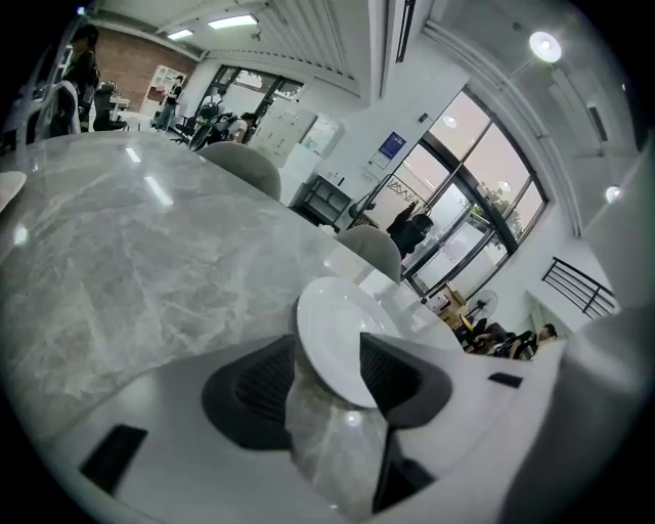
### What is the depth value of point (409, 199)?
It's about 96.1 in away.

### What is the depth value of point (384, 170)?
It's about 92.3 in away.

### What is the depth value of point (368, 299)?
It's about 8.5 in away.

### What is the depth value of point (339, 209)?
It's about 104.3 in away.

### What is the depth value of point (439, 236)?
It's about 108.8 in away.

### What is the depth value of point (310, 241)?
It's about 10.7 in away.

